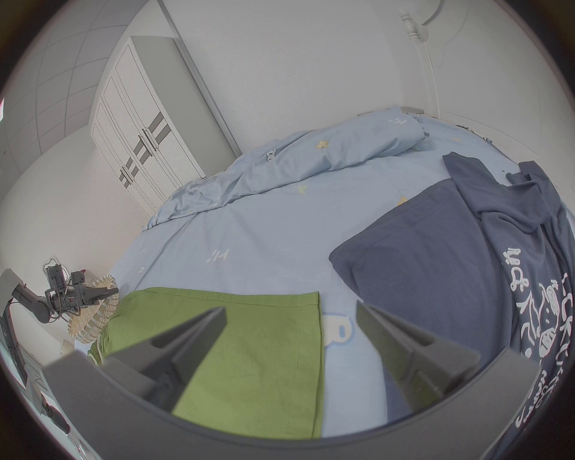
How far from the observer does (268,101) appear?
1.06 meters

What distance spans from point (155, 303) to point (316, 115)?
1448mm

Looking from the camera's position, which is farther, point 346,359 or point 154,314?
point 154,314

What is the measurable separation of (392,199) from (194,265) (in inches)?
15.02

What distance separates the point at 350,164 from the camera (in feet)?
1.11

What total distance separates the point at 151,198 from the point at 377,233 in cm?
221.0

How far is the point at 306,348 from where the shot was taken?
0.12m

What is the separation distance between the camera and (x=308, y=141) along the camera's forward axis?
41.1 cm

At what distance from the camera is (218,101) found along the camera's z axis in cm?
111.2

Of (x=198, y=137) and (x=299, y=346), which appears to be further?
(x=198, y=137)

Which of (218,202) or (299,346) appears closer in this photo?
(299,346)

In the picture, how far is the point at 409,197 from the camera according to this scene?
0.20 metres

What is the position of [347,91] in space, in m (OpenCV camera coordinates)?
(0.456, -1.045, 0.878)

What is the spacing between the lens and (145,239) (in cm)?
70.8

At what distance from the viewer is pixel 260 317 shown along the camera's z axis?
0.15m

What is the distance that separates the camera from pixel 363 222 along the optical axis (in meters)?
0.20

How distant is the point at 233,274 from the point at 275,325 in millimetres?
115

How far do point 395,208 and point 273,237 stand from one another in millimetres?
191

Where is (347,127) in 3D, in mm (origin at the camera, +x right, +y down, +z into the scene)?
(170, -290, 371)

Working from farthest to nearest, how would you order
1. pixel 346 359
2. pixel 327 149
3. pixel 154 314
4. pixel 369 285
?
pixel 327 149, pixel 154 314, pixel 369 285, pixel 346 359

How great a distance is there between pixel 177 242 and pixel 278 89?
1.33 m

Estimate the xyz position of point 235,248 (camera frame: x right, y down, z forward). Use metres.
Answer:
(-0.093, 0.034, 0.274)

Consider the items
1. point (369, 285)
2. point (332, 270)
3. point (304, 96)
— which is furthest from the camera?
point (304, 96)
